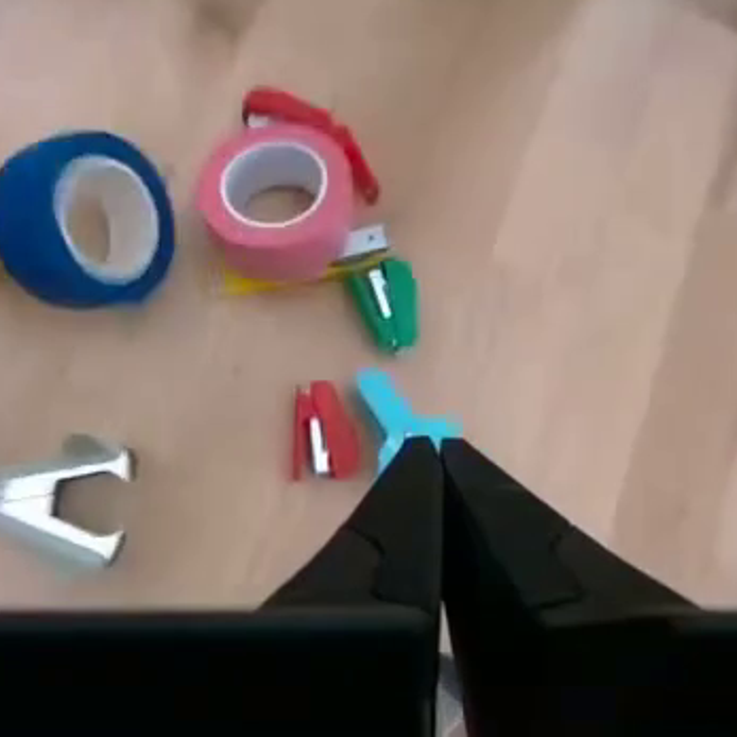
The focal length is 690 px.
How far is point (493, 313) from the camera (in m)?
0.311
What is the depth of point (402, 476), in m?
0.089
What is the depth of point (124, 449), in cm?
25.6
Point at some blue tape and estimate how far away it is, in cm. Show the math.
Position in the image: (73, 281)
Opposite edges: (80, 132), (80, 306)
Span in pixels = 306 - 132 = 174 px
Real span ≈ 6.1 cm
Depth = focal length × real span / span in pixels = 690 × 6.1 / 174 = 24.2 cm
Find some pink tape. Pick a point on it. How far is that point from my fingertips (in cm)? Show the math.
Where the fingertips would meet: at (443, 474), depth ≈ 10.9 cm
Pink tape: at (281, 153), depth ≈ 27.8 cm
Forward = object depth - fingertip depth = 27.8 - 10.9 = 16.9 cm
Right of the fingertips ≈ -4.9 cm
Down from the fingertips ≈ -10.0 cm
Total distance = √(forward² + right² + down²) = √(16.9² + (-4.9)² + (-10.0)²) = 20.2 cm
